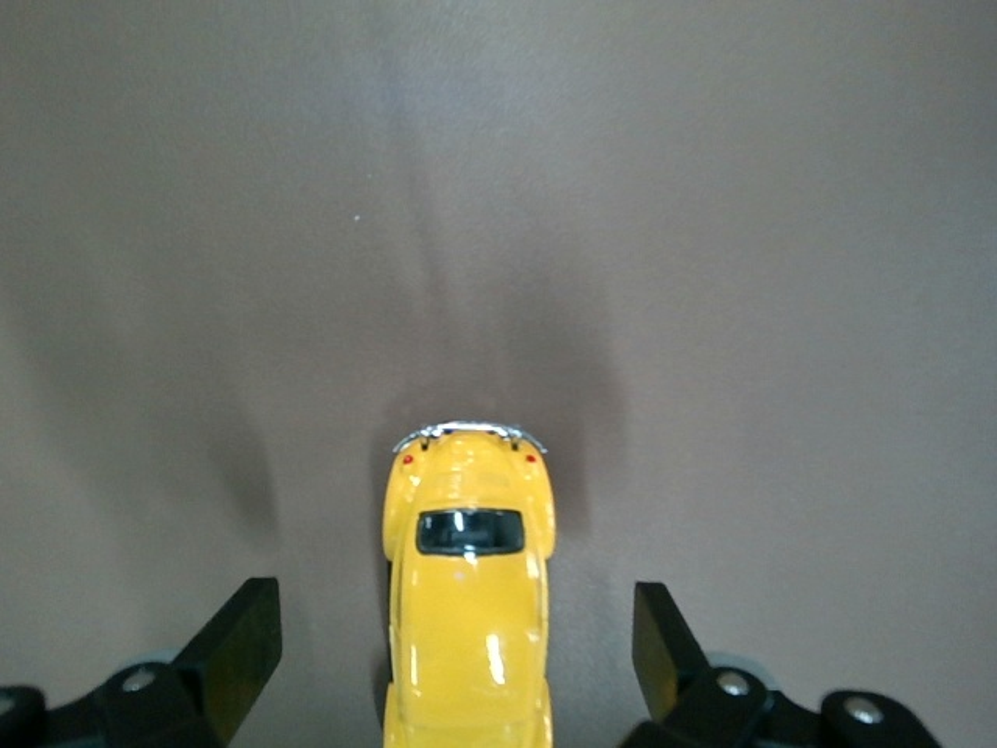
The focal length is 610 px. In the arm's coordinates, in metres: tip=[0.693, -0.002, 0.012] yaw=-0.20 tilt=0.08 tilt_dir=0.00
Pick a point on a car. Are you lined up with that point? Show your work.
Car: pixel (466, 600)
Spot straight below the gripper: (462, 595)
Gap right in the picture ≈ 0.000 m
Gap up in the picture ≈ 0.009 m
Picture right, in the arm's axes = (cos(yaw), sin(yaw)) = (cos(-0.20), sin(-0.20)) = (0.980, -0.199)
Picture up, in the arm's axes = (-sin(yaw), cos(yaw)) = (0.199, 0.980)
Move = gap right × picture right + gap up × picture up = 0.000 × (0.980, -0.199) + 0.009 × (0.199, 0.980) = (0.002, 0.009) m
New position = tip + move = (0.693, -0.002) + (0.002, 0.009) = (0.695, 0.007) m
Distance to move = √(0.002² + 0.009²) = 0.009 m
Lined up (within 0.02 m)? 0.009 < 0.02, so yes
